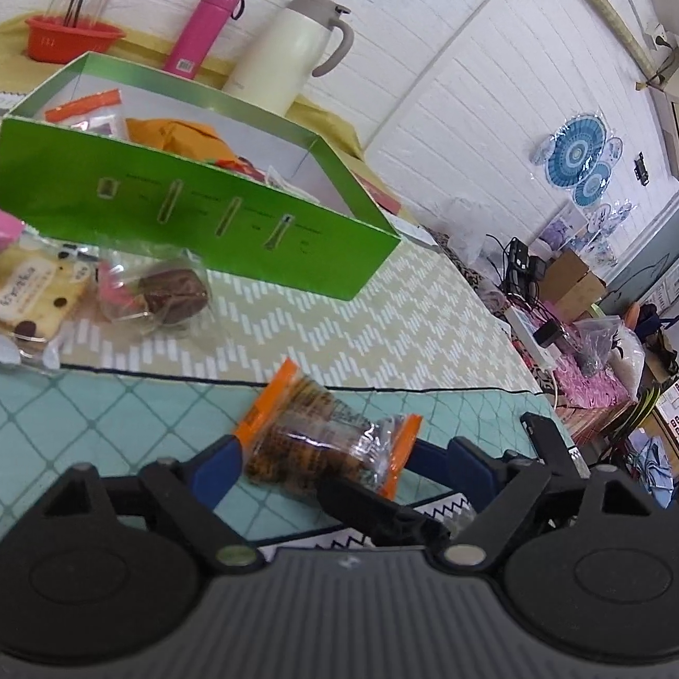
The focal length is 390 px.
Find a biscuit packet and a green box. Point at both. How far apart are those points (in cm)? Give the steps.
Biscuit packet: at (298, 434), depth: about 16.2 cm
Green box: at (80, 187), depth: about 15.5 cm
Difference across the image: about 17.1 cm
Depth difference = 16.2 - 15.5 = 0.7 cm
Total distance = sqrt(difference across the image^2 + depth difference^2) = sqrt(17.1^2 + 0.7^2) = 17.1 cm
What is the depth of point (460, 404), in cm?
31.3
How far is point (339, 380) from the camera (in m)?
0.25
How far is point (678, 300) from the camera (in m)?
2.77
